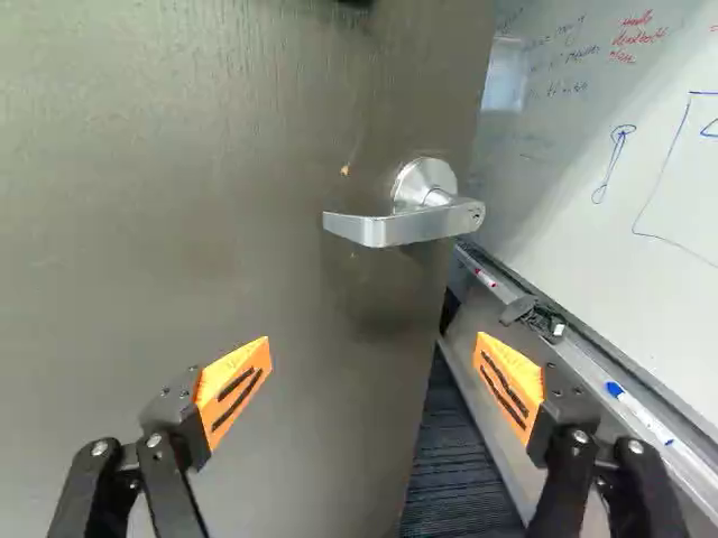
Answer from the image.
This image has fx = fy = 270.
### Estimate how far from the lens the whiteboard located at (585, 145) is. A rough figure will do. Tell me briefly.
58cm from the camera.

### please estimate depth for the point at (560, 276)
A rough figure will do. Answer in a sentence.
It's roughly 66cm from the lens.

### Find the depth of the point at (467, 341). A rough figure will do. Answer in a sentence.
The depth is 123cm.

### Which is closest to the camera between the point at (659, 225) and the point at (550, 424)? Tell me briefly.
Closer: the point at (550, 424)

